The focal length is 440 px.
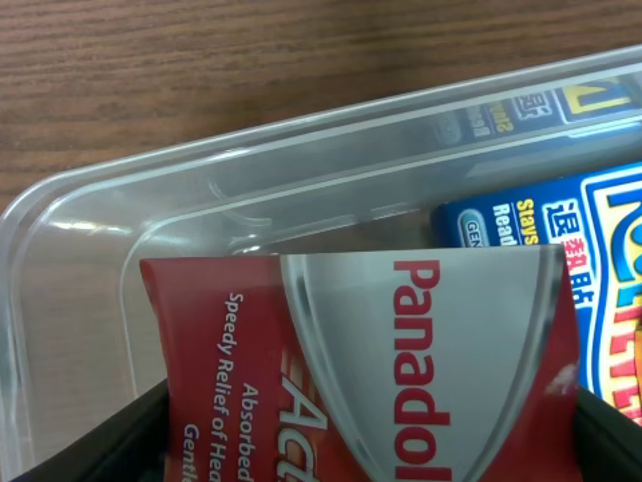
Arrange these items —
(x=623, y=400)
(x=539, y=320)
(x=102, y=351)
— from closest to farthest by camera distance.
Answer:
(x=539, y=320), (x=623, y=400), (x=102, y=351)

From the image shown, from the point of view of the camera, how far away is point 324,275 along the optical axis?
7.7 centimetres

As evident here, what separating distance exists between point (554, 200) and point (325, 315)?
0.107 m

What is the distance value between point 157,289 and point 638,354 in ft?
0.490

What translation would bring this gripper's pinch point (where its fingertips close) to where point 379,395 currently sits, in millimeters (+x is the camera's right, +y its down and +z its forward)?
(4, -8, -23)

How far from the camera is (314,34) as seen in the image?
190 millimetres

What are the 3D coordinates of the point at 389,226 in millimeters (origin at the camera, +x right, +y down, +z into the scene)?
(29, -6, 179)

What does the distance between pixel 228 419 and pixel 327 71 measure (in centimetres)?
15.4

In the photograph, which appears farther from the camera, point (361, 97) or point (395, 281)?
point (361, 97)

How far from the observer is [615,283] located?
14.0 centimetres

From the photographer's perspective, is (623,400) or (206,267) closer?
(206,267)

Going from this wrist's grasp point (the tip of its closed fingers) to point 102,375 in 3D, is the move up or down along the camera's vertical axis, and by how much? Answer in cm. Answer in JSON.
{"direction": "down", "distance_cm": 2.2}

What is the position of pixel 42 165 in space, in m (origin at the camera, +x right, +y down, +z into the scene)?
(-0.120, -0.033, 0.195)

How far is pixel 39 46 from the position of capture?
7.85 inches

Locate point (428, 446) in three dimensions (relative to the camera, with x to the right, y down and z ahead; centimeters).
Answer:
(1.8, 3.3, 6.9)

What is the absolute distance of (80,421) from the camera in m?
0.184

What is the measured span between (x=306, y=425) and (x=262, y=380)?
1.1 centimetres

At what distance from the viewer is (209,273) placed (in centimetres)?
8.2

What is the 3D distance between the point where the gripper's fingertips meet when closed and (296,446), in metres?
0.024

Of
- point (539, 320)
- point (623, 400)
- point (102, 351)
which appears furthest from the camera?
point (102, 351)

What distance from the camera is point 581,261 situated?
0.461 ft

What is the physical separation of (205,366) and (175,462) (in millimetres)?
17

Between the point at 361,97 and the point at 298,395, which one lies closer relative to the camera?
the point at 298,395

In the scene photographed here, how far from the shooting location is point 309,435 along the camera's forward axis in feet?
0.240

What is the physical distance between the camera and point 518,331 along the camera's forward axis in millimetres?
71

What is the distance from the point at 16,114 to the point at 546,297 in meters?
0.222

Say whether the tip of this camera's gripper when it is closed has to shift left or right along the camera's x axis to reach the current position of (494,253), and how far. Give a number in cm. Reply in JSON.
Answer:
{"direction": "right", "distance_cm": 2.4}
